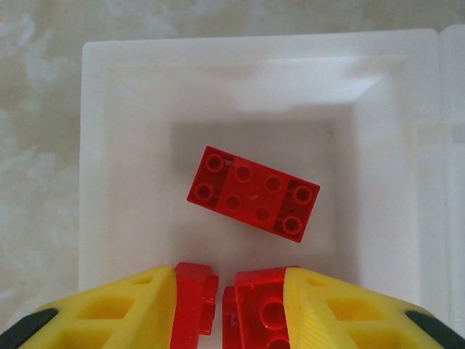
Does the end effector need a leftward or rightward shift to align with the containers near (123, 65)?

Left

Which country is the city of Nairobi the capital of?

Nairobi is the capital of Kenya.

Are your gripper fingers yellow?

Yes, they are.

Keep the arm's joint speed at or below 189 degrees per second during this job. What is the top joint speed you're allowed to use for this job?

The joint speed limit is 189 degrees per second.

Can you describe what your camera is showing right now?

I'm looking down into a white, open container on a pale, mottled surface. A red toy brick lies inside it, and more red brick pieces are near my yellow gripper fingers at the bottom of the view.

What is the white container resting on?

A pale, mottled surface.

